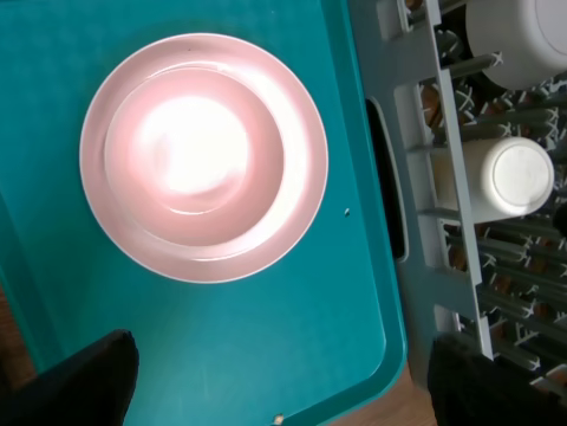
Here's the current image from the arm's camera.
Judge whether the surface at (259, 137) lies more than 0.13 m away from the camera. Yes.
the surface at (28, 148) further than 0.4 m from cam No.
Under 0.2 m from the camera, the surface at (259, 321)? No.
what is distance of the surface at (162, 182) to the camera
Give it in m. 0.30 m.
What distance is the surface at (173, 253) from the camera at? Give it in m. 0.30 m.
